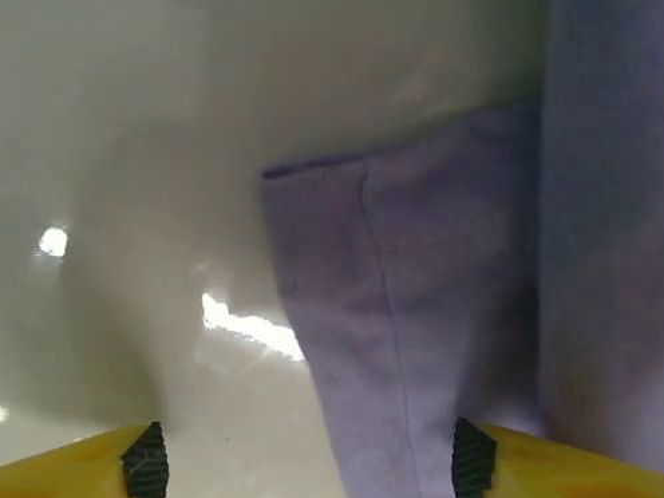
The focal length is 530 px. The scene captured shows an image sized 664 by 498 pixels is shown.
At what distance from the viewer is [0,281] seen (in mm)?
78

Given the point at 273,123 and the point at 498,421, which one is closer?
the point at 273,123

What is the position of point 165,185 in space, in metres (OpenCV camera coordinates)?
(-0.024, -0.009, 0.074)

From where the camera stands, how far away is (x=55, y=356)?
8.5cm

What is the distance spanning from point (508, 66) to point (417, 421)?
6.0 cm

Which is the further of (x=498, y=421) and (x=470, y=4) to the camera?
(x=498, y=421)

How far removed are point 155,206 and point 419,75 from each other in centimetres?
4.1

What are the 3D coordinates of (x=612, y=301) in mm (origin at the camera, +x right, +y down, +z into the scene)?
(41, 8, 79)

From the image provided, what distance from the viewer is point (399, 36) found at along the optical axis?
68 mm

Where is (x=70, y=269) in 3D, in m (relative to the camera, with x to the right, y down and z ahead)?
(-0.040, 0.003, 0.079)

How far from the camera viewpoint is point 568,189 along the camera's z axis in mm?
74

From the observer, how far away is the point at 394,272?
8.0cm

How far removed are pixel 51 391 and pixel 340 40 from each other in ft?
0.25

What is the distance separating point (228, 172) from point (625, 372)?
6.7 cm

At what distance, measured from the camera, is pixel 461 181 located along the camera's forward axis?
75 millimetres

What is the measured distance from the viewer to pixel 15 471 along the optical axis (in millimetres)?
71

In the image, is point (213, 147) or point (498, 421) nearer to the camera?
point (213, 147)

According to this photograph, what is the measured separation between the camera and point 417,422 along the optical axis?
9.4cm

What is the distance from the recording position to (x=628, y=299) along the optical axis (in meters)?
0.08

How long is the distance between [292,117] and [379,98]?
12 mm
